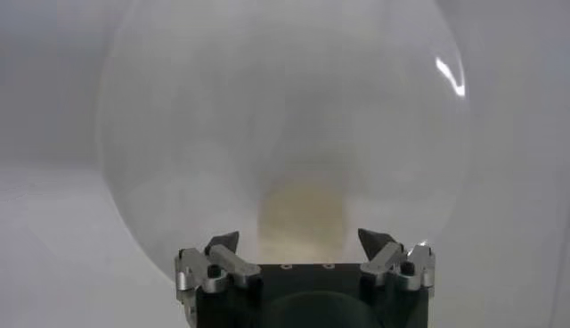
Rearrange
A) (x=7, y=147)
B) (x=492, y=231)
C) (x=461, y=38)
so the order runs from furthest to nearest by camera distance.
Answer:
(x=492, y=231) > (x=461, y=38) > (x=7, y=147)

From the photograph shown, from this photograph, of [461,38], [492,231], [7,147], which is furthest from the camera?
[492,231]

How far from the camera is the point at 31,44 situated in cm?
20.4

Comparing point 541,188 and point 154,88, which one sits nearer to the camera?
point 154,88

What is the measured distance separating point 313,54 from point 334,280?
182mm

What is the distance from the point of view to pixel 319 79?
0.254 meters

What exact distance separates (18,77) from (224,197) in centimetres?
16.7

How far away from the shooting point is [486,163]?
31.1cm

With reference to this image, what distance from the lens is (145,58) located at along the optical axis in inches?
8.64

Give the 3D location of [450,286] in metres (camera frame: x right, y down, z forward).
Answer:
(0.177, 0.130, 0.321)

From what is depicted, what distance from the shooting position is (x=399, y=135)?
279 millimetres

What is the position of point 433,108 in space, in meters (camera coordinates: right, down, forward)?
(0.139, -0.056, 0.281)

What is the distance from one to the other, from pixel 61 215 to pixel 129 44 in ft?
0.454

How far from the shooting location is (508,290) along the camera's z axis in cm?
34.2

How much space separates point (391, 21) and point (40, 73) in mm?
278

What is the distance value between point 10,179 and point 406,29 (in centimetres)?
33.6

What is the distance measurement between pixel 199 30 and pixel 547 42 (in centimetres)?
35.1

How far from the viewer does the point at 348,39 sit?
255 mm

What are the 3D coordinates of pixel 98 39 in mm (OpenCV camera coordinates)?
(-138, -93, 213)

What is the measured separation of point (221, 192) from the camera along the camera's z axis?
248 millimetres

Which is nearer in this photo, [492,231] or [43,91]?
[43,91]

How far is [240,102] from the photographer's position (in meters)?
0.241

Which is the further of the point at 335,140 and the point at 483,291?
the point at 483,291
